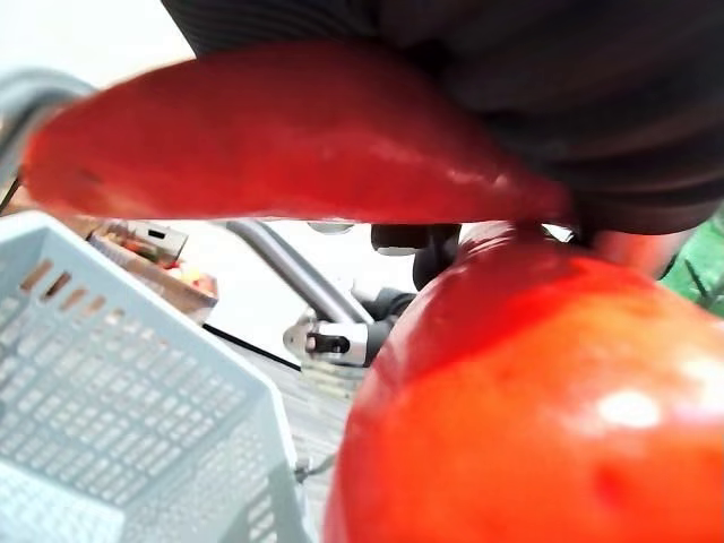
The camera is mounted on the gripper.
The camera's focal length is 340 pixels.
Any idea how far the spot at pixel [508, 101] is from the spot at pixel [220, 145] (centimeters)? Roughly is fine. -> 7 centimeters
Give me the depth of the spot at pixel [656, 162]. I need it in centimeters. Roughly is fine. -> 6 centimeters
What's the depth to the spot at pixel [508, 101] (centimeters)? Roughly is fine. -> 7 centimeters
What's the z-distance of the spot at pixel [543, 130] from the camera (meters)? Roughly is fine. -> 0.07 meters
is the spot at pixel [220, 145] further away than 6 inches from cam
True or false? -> false
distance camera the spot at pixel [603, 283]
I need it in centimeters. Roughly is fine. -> 9 centimeters
